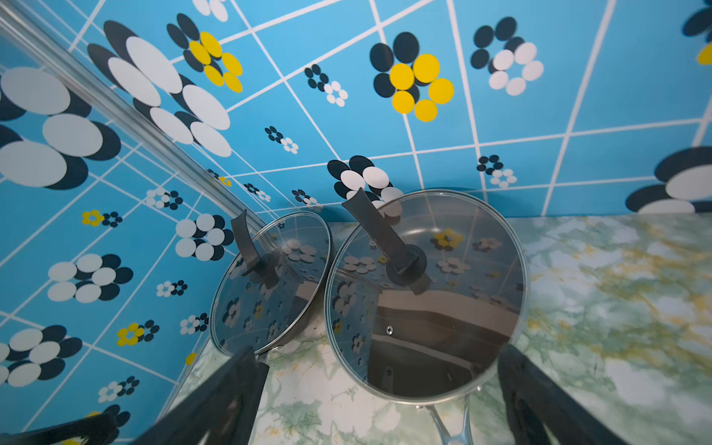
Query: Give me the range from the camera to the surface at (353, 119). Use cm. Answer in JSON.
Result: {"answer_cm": 41}
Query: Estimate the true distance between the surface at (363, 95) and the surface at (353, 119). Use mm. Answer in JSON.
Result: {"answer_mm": 45}
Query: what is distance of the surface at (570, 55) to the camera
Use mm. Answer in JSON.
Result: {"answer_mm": 260}
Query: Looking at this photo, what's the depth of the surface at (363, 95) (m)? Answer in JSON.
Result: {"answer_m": 0.37}
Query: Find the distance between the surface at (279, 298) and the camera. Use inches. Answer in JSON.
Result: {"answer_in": 19}
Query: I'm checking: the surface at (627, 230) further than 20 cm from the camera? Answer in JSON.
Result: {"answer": true}
